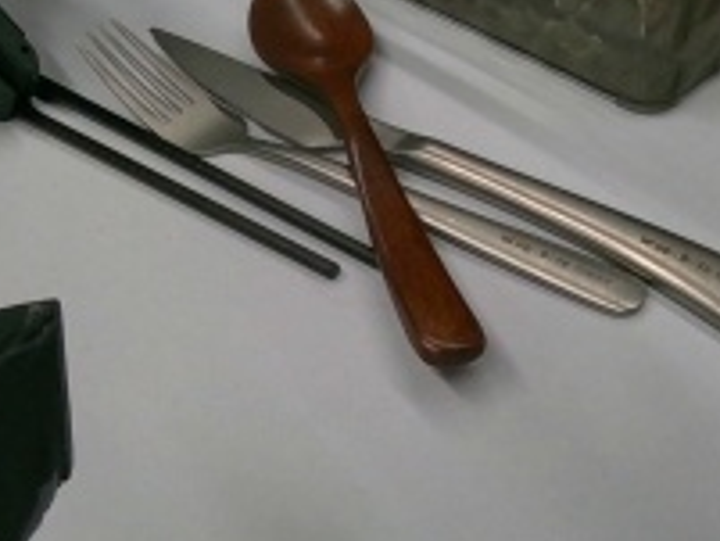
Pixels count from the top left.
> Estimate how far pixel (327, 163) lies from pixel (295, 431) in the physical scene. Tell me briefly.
Roughly 8.7 centimeters.
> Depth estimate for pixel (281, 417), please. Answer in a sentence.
The camera is 17.6 centimeters from pixel (281, 417).
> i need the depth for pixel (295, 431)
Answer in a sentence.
That's 17.3 centimeters.
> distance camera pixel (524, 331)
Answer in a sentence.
The camera is 18.2 centimeters from pixel (524, 331).
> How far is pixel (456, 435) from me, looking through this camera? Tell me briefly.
16.6 centimeters or so.
